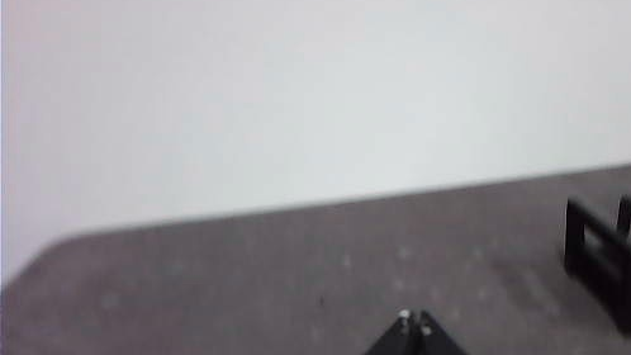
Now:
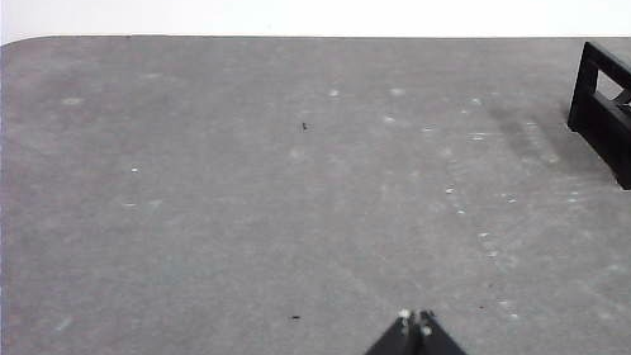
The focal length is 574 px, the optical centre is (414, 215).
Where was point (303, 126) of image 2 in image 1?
[320, 302]
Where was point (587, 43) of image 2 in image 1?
[570, 199]
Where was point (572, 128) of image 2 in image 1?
[569, 275]
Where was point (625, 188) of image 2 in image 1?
[625, 335]
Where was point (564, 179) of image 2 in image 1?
[566, 332]
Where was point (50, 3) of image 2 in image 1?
[87, 204]
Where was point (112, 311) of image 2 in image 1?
out of view
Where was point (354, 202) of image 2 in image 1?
out of view
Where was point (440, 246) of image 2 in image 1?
out of view
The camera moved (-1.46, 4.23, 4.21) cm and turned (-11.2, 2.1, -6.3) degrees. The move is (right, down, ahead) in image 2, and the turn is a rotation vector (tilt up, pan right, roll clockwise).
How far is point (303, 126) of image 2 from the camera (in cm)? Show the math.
In image 1: (320, 302)
Lens distortion: small
With the camera's turn undone = (320, 302) rotated by (11.2, -2.1, 6.3) degrees = (296, 178)
Disparity in y = 178 - 126 = 52 px
Pixels from centre = 178 - 215 = -37 px
Depth = (focal length * move down - pixels from centre * move ahead) / disparity = (574 * 4.23 - (-37) * 4.21) / 52 = (2428.02 - (-155.77)) / 52 = 2583.79 / 52 = 49.7 cm
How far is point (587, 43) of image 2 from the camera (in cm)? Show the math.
In image 1: (570, 199)
Lens distortion: small
With the camera's turn undone = (570, 199) rotated by (11.2, -2.1, 6.3) degrees = (558, 102)
Disparity in y = 102 - 43 = 59 px
Pixels from centre = 102 - 215 = -113 px
Depth = (focal length * move down - pixels from centre * move ahead) / disparity = (574 * 4.23 - (-113) * 4.21) / 59 = (2428.02 - (-475.73)) / 59 = 2903.75 / 59 = 49.2 cm
